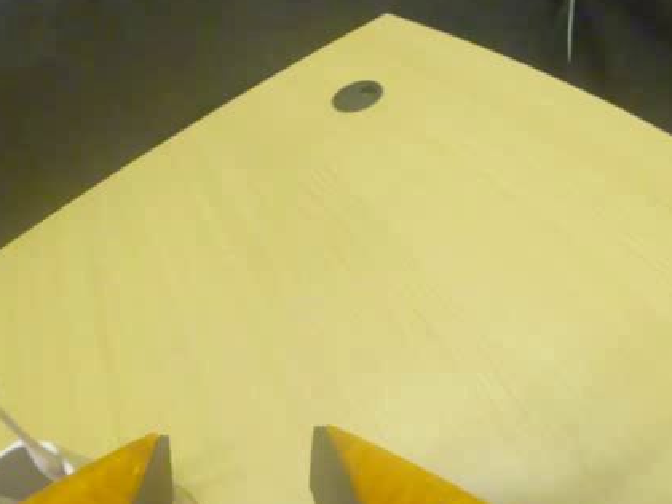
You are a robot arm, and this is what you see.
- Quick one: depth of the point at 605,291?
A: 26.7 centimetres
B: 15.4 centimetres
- A: 26.7 centimetres
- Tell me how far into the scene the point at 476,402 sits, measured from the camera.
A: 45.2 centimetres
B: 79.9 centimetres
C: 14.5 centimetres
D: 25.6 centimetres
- D: 25.6 centimetres
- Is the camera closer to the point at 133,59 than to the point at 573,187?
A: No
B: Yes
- A: No
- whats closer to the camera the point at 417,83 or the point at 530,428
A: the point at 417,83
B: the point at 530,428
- B: the point at 530,428
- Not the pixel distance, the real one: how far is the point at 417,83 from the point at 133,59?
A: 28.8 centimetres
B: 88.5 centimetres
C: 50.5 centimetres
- A: 28.8 centimetres
